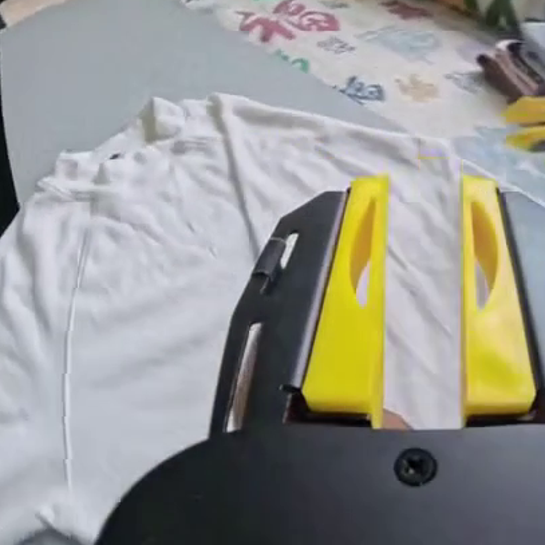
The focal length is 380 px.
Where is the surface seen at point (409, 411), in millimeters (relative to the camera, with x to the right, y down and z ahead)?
(129, 150, 370)

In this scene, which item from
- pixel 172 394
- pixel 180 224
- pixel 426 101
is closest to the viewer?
pixel 172 394

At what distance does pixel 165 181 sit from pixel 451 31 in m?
0.937

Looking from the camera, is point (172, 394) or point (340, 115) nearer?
point (172, 394)

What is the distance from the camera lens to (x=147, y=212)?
0.552m

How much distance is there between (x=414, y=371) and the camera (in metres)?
0.398

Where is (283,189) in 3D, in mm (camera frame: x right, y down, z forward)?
(13, -119, 550)

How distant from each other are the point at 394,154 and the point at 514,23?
78.6cm

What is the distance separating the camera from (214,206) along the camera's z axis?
21.54 inches

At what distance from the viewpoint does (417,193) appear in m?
0.519

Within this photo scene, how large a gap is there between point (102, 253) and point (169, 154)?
195mm

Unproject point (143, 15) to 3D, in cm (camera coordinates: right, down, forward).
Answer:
(-47.3, -73.7, 101.3)

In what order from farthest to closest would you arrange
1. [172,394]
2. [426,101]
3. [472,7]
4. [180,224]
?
1. [472,7]
2. [426,101]
3. [180,224]
4. [172,394]

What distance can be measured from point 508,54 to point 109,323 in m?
0.930

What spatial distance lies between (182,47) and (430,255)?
2.623 feet

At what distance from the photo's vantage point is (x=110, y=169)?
0.588 metres

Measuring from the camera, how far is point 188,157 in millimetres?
601

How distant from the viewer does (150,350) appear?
450 mm

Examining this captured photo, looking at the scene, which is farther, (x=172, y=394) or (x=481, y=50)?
(x=481, y=50)

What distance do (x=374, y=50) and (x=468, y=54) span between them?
0.901 ft

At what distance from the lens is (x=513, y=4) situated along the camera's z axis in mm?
755

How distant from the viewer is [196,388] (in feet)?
1.385

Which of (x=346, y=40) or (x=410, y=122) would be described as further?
(x=346, y=40)
